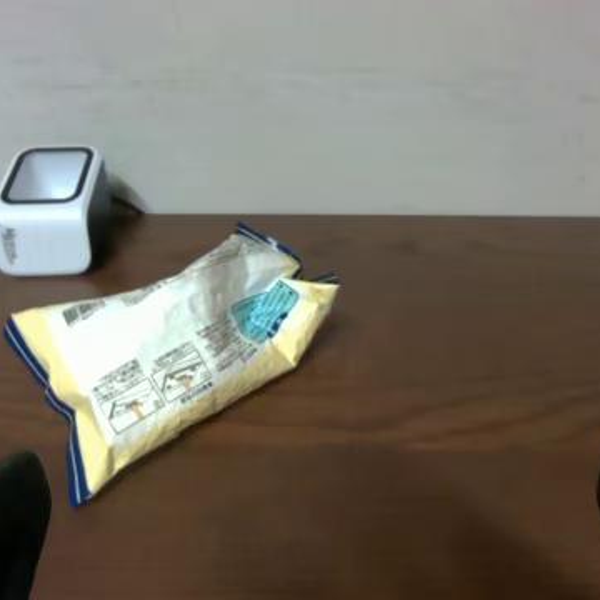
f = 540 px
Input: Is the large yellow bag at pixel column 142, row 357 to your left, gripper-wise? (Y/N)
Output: Y
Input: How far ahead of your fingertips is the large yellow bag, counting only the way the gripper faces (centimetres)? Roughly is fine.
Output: 20 centimeters from the fingertips.
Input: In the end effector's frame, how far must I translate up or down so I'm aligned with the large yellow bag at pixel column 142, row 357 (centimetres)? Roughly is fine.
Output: The gripper should go 9 centimeters down.
